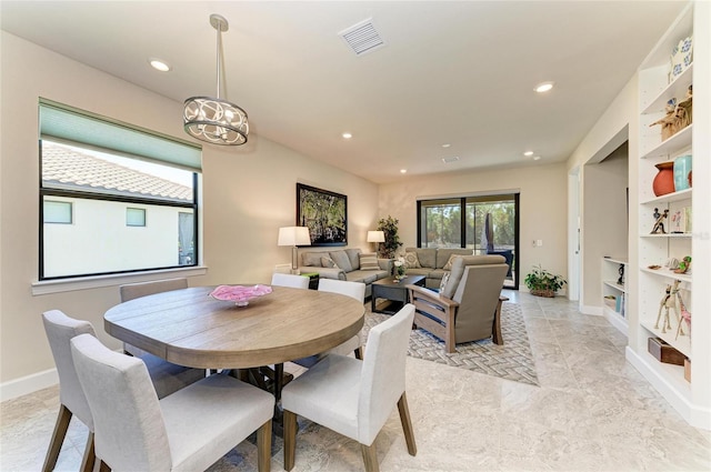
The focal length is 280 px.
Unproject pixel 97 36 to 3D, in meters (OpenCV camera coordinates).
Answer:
(-1.91, -1.48, 2.04)

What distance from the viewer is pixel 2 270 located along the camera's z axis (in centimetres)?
202

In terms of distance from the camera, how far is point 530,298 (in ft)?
17.1

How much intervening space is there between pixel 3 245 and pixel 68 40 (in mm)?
1612

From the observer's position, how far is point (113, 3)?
68.9 inches

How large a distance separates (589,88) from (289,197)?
4.02 metres

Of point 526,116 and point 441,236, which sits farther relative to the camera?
point 441,236

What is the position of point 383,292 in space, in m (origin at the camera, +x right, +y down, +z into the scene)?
(0.42, 0.84, 4.09)

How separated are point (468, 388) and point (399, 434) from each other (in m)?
0.81

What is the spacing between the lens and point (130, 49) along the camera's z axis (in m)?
2.17

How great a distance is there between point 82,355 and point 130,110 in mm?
2699

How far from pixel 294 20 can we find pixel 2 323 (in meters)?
3.03

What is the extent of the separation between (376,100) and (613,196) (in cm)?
377

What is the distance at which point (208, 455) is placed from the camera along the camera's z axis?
3.45ft

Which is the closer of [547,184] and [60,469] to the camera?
[60,469]

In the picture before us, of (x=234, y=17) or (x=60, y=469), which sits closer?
(x=60, y=469)

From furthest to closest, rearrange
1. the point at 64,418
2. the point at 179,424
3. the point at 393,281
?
the point at 393,281 → the point at 64,418 → the point at 179,424

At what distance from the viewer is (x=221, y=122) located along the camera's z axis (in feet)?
5.64

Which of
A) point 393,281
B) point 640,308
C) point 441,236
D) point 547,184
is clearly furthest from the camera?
point 441,236

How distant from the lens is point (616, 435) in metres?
1.65

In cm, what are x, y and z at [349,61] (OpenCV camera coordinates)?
(-5, -145, 230)

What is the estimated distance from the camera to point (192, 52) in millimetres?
2197

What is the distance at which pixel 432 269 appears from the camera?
5930 mm
